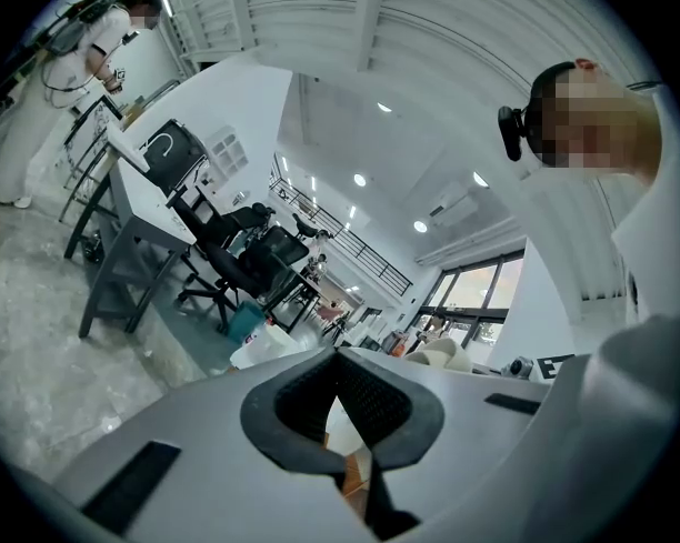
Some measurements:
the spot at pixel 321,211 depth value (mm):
6994
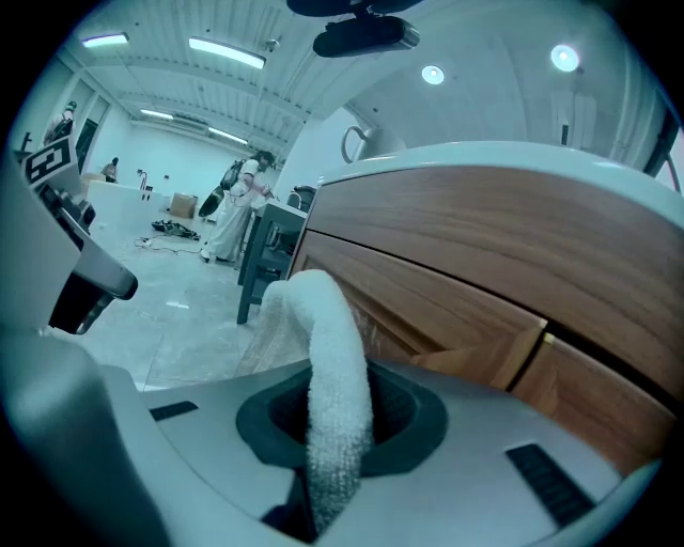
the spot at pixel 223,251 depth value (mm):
1715
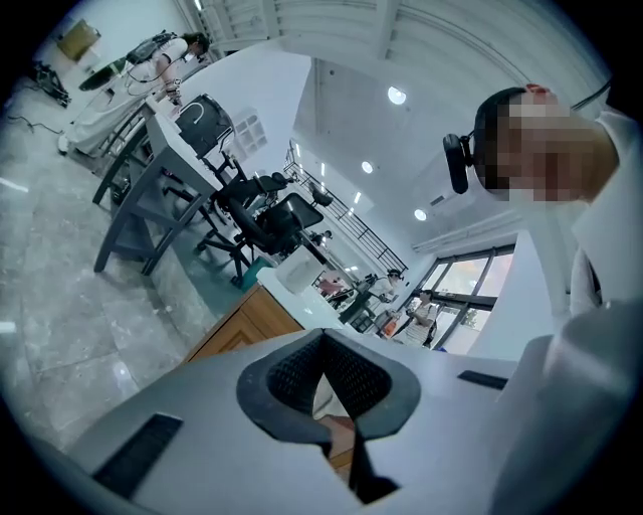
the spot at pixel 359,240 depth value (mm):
6648
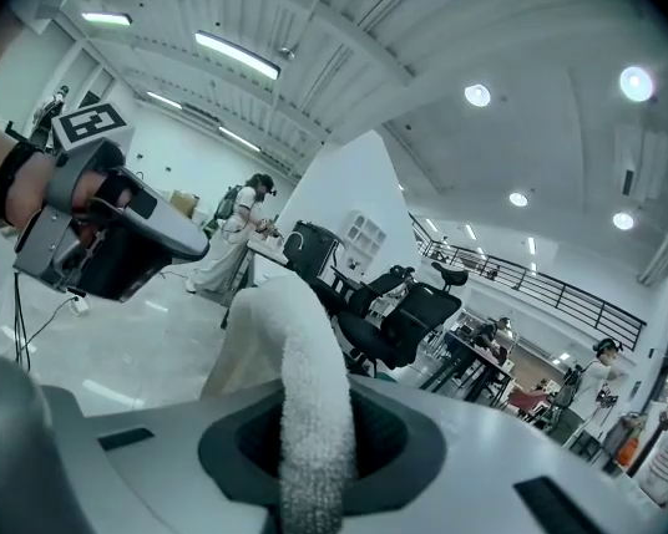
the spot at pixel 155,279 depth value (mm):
1572
